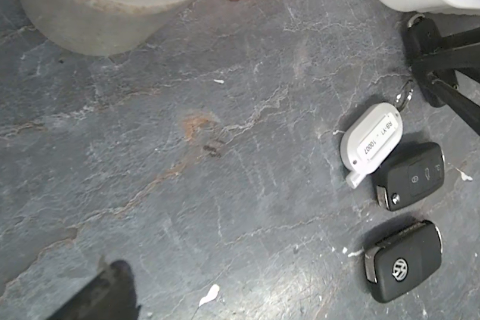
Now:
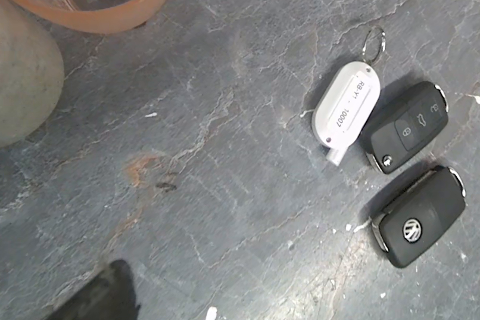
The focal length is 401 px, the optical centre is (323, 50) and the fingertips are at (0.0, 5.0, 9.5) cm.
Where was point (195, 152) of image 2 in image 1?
[243, 129]
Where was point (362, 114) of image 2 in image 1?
[384, 150]
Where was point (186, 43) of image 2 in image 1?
[264, 31]
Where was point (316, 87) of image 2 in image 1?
[351, 113]
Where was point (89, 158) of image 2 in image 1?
[156, 98]
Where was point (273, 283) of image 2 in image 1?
[272, 280]
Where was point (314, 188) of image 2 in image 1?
[327, 202]
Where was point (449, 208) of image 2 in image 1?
[432, 260]
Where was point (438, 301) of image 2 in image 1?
out of view
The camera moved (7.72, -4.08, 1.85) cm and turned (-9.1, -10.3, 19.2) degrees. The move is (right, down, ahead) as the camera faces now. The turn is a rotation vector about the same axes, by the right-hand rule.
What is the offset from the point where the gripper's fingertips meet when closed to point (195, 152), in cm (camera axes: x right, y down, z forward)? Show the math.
Same point in image 1: (243, 129)
Lens distortion: small
Corrected for the turn = (243, 129) rotated by (9.1, 10.3, -19.2) degrees = (335, 74)
Parallax in x = 335 - 195 = 140 px
Pixels from centre = 335 - 323 = 12 px
Depth = (focal length * move right - pixels from centre * move ahead) / parallax = (401 * 7.72 - 12 * 1.85) / 140 = (3095.72 - 22.2) / 140 = 3073.52 / 140 = 22.0 cm
Right of the camera ≈ -7.0 cm
Down from the camera ≈ 5.2 cm
Offset = (right, down, depth) - fingertips = (-7.0, 5.2, 22.0) - (0.0, 5.0, 9.5) = (-7.0, 0.2, 12.5) cm
Is that point where the fingertips would close? no
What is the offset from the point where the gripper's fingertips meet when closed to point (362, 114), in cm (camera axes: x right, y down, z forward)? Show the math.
Same point in image 1: (384, 150)
Lens distortion: small
Corrected for the turn = (384, 150) rotated by (9.1, 10.3, -19.2) degrees = (477, 50)
Parallax in x = 477 - 362 = 115 px
Pixels from centre = 477 - 323 = 154 px
Depth = (focal length * move right - pixels from centre * move ahead) / parallax = (401 * 7.72 - 154 * 1.85) / 115 = (3095.72 - 284.9) / 115 = 2810.82 / 115 = 24.4 cm
Right of the camera ≈ 2.4 cm
Down from the camera ≈ 3.7 cm
Offset = (right, down, depth) - fingertips = (2.4, 3.7, 24.4) - (0.0, 5.0, 9.5) = (2.4, -1.3, 14.9) cm
Is that point where the fingertips would close? no
